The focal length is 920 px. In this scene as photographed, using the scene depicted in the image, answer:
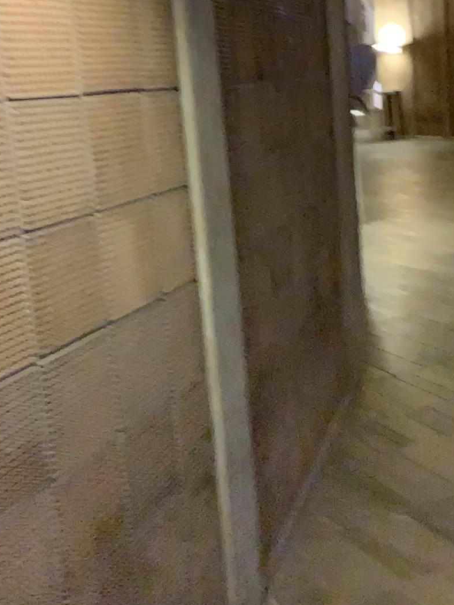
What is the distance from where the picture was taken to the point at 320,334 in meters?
4.20

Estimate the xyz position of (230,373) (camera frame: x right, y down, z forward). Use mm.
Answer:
(9, 206, 2685)

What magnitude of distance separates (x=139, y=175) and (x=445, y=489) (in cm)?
185

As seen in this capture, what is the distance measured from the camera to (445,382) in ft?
14.6

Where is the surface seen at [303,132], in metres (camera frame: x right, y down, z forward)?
(0.31, -0.70, 3.72)

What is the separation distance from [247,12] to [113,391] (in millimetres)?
1511

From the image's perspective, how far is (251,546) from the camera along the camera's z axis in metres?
2.89

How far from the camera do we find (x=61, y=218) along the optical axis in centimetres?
190

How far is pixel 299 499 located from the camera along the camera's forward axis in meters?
3.42

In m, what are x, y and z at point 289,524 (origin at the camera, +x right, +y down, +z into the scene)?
(0.22, 0.77, 3.24)

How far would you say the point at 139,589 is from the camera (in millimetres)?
2256

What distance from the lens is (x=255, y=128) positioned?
122 inches

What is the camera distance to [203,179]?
2.52 m

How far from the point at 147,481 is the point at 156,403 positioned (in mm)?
186

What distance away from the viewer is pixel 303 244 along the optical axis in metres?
3.77
